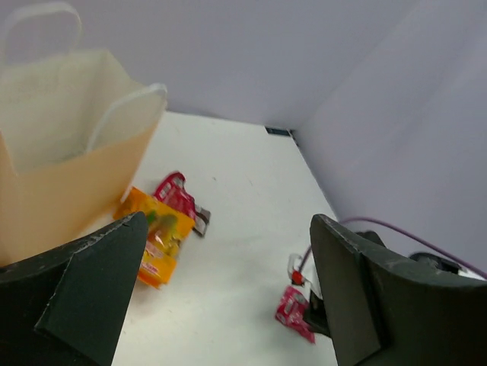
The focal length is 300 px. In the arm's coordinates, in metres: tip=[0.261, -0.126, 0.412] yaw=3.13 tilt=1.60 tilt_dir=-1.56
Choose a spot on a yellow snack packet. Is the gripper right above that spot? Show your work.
Yellow snack packet: pixel (170, 226)
Going straight down, the gripper lands at: (81, 361)
Error right in the image ≈ 0.065 m
Error up in the image ≈ 0.199 m
Image right, in the arm's axes = (cos(yaw), sin(yaw)) = (cos(3.13), sin(3.13)) = (-1.000, 0.012)
Image up, in the arm's axes = (-sin(yaw), cos(yaw)) = (-0.012, -1.000)
Move = error right × image right + error up × image up = 0.065 × (-1.000, 0.012) + 0.199 × (-0.012, -1.000) = (-0.067, -0.198) m
Goal = tip + move = (0.261, -0.126) + (-0.067, -0.198) = (0.194, -0.324) m
Distance to move = √((-0.067)² + (-0.198)²) = 0.209 m
Lined up (within 0.02 m)? 0.209 ≥ 0.02, so no
